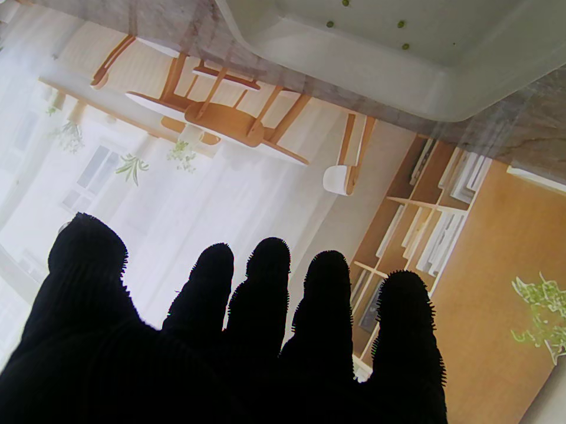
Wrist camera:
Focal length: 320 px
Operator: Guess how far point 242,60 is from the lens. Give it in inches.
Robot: 21.2
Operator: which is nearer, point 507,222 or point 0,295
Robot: point 507,222
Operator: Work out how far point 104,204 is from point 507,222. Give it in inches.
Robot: 26.2
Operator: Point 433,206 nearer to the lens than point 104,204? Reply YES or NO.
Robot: YES
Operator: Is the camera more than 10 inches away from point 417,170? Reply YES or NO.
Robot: YES
